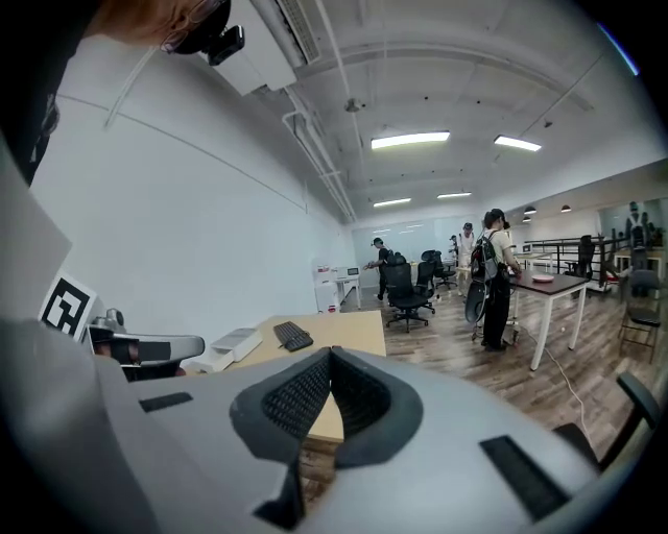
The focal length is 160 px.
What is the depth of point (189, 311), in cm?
68.0
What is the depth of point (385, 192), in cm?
467.8
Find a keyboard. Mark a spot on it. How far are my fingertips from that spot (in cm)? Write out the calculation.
Where the fingertips would meet: at (324, 344), depth: about 10.7 cm
Keyboard: at (293, 337), depth: about 86.1 cm
Ahead = object depth - fingertip depth = 86.1 - 10.7 = 75.4 cm
Right of the fingertips: about -22.8 cm
Down from the fingertips: about 33.7 cm
Distance = sqrt(ahead^2 + right^2 + down^2) = sqrt(75.4^2 + (-22.8)^2 + 33.7^2) = 85.7 cm
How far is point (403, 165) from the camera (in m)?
3.587
